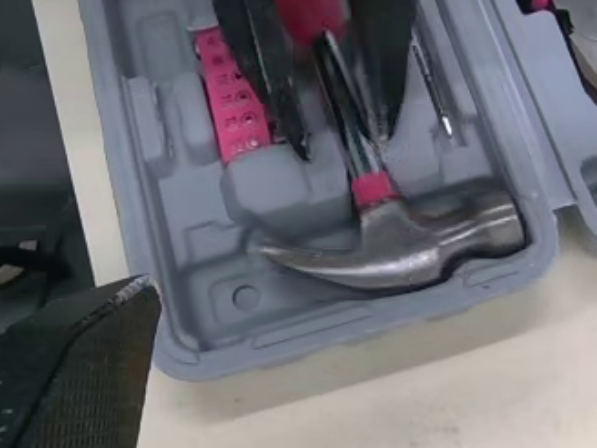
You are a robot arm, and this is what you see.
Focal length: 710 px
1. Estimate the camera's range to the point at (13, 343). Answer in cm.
7.4 cm.
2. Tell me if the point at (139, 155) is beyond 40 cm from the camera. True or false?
False.
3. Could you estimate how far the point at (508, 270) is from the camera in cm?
19.3 cm.
